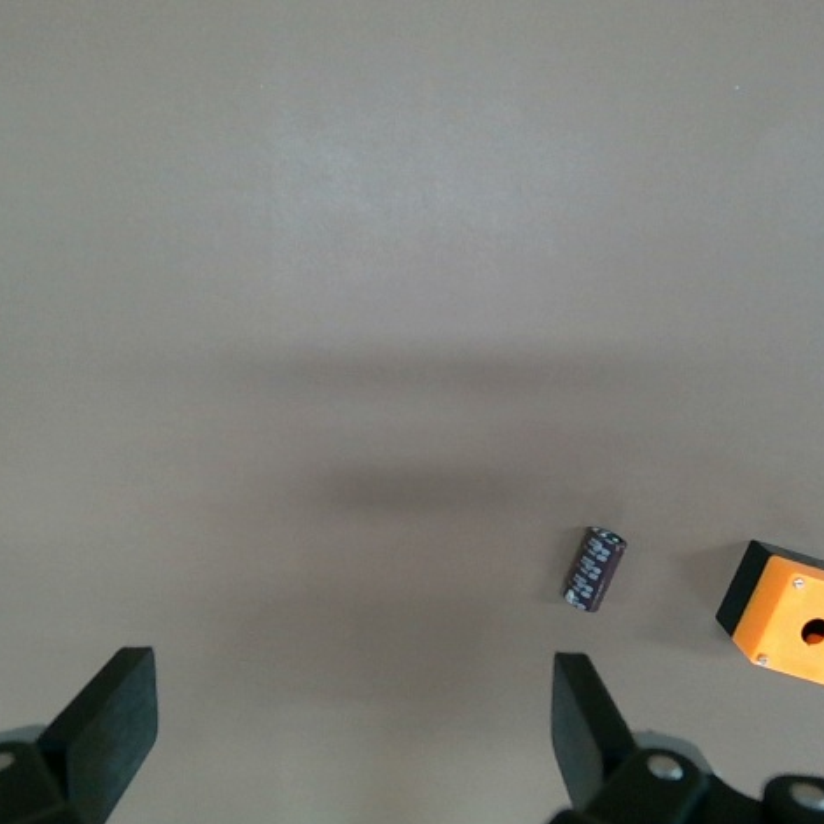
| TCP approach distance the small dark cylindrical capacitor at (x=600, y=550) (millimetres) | 351 |
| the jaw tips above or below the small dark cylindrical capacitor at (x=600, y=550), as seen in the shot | below |
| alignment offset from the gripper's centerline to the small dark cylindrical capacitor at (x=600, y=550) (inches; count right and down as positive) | [6.5, 3.2] |
